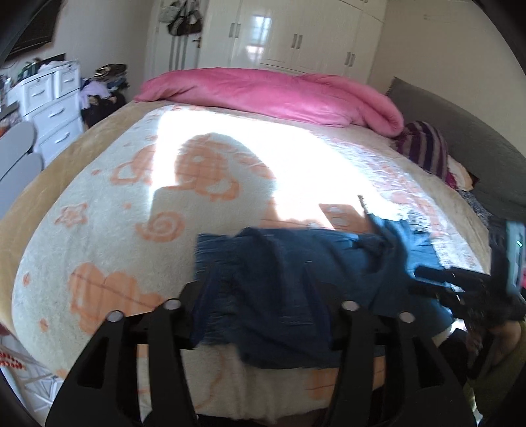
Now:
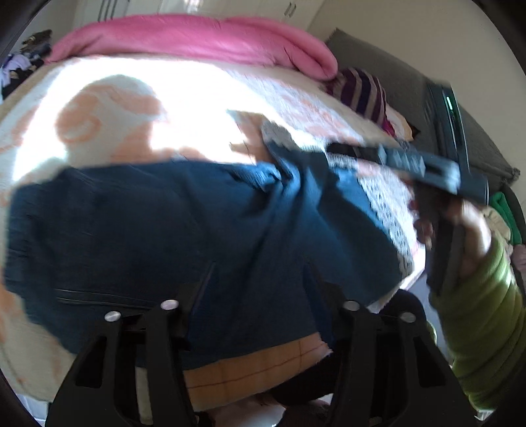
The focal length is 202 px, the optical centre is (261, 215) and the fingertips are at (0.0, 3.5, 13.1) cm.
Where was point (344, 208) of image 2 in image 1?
[423, 265]
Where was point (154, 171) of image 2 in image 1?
[306, 237]
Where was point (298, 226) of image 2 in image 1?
[397, 280]
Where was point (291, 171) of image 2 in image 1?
[391, 240]
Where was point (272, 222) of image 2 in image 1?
[384, 277]
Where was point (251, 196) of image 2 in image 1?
[370, 259]
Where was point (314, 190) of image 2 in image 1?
[405, 253]
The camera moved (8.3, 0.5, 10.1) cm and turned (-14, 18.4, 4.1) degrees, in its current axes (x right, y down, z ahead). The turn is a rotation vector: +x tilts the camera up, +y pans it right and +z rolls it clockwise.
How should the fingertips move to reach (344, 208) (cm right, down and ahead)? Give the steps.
Same point in image 1: (423, 265)
Lens distortion: too large to triangulate
Estimated depth ≈ 27.2 cm
Right of the camera ≈ 11.9 cm
Down from the camera ≈ -1.1 cm
From the fingertips = (right, down, depth) - fingertips = (11.9, -1.1, 27.2) - (0.0, 3.5, 13.1) = (11.9, -4.6, 14.1) cm
Between the fingers? no
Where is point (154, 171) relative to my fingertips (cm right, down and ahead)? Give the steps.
Same point in image 1: (306, 237)
Lens distortion: too large to triangulate
Estimated depth ≈ 18.0 cm
Right of the camera ≈ -10.8 cm
Down from the camera ≈ -4.5 cm
From the fingertips = (right, down, depth) - fingertips = (-10.8, -4.5, 18.0) - (0.0, 3.5, 13.1) = (-10.8, -8.0, 4.9) cm
Between the fingers? no
